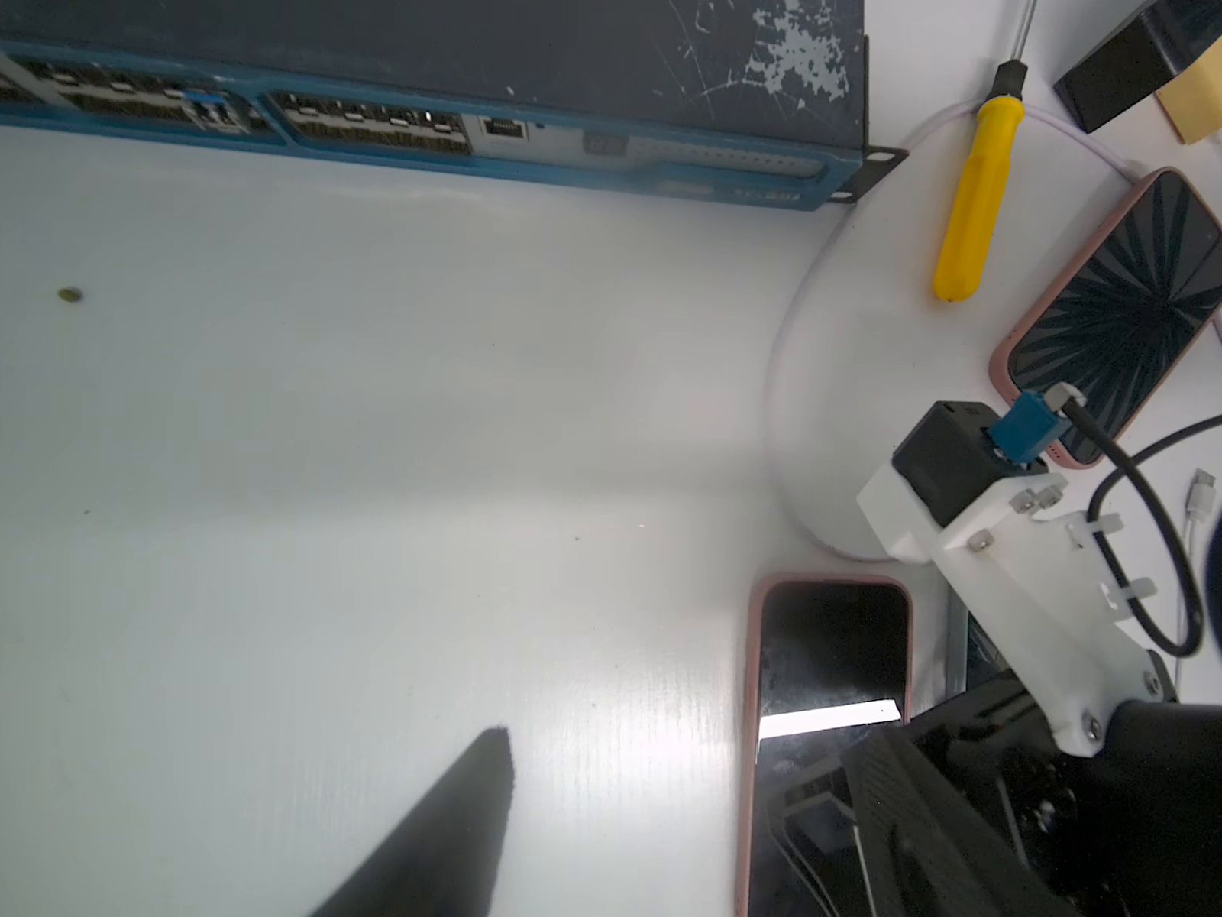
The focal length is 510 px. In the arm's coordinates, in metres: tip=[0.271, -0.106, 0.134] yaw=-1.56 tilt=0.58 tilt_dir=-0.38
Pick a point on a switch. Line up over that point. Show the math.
Switch: pixel (764, 193)
Where the gripper would land: (614, 604)
Offset right in the image ≈ 0.062 m
Offset up in the image ≈ 0.164 m
Image right, in the arm's axes = (cos(yaw), sin(yaw)) = (cos(-1.56), sin(-1.56)) = (0.011, -1.000)
Image up, in the arm's axes = (-sin(yaw), cos(yaw)) = (1.000, 0.011)
Move = offset right · image right + offset up · image up = 0.062 · (0.011, -1.000) + 0.164 · (1.000, 0.011) = (0.165, -0.060) m
Goal = tip + move = (0.271, -0.106) + (0.165, -0.060) = (0.436, -0.166) m
Length of the move = √(0.165² + (-0.060)²) = 0.176 m
Already lined up (within 0.02 m)? 0.176 ≥ 0.02, so no
